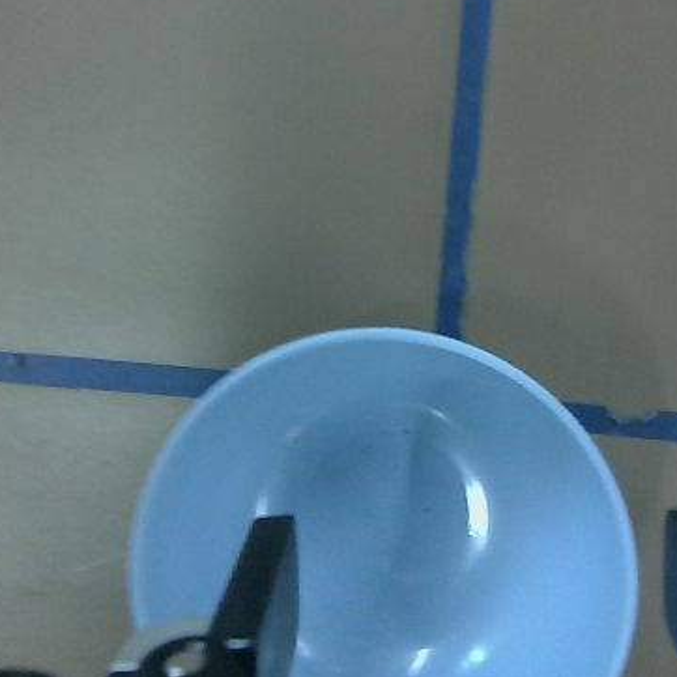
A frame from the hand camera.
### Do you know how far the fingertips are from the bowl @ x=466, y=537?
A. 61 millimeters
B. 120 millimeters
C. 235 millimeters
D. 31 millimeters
B

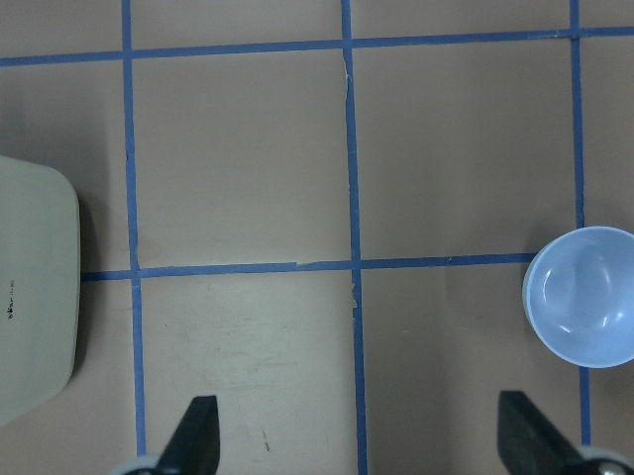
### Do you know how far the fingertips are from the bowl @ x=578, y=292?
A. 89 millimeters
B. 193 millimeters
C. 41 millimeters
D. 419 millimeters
D

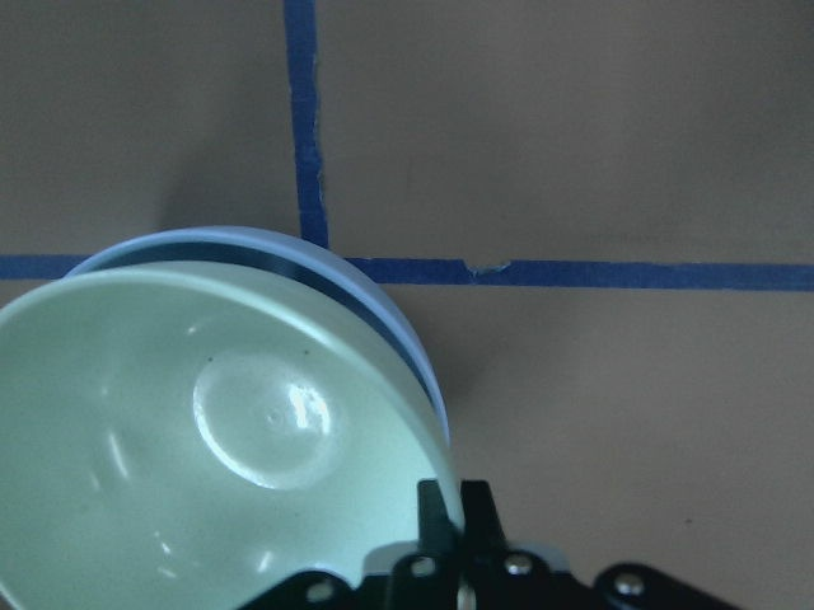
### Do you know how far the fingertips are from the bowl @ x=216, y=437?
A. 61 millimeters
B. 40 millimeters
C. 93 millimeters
C

